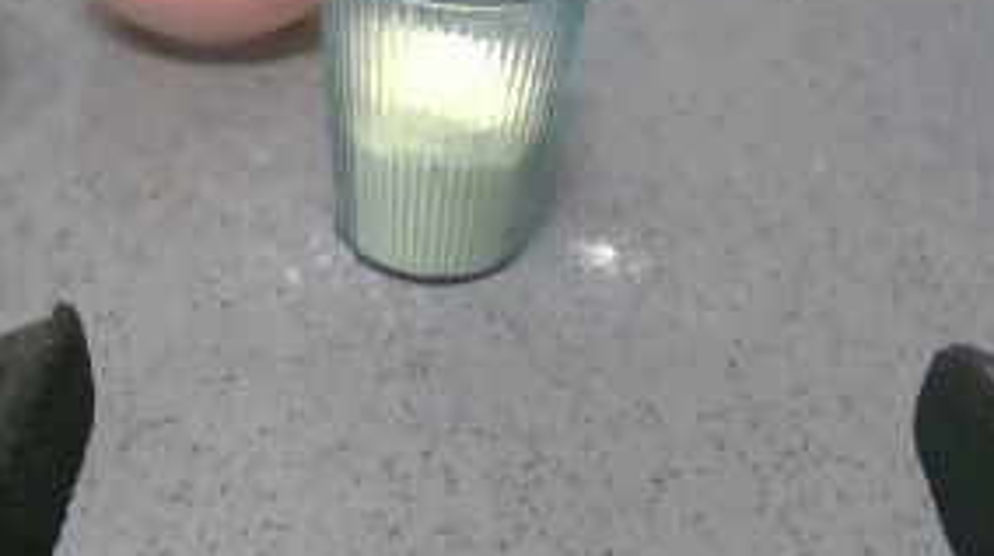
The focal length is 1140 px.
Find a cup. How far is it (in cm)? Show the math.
Location: (453, 78)
Edges: (327, 80), (568, 80)
Apparent span = 568 - 327 = 241 px
True span ≈ 7.4 cm
Distance = focal length × true span / apparent span = 1140 × 7.4 / 241 = 35.0 cm
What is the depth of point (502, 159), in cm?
35.8
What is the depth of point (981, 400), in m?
0.108
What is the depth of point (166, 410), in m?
0.350
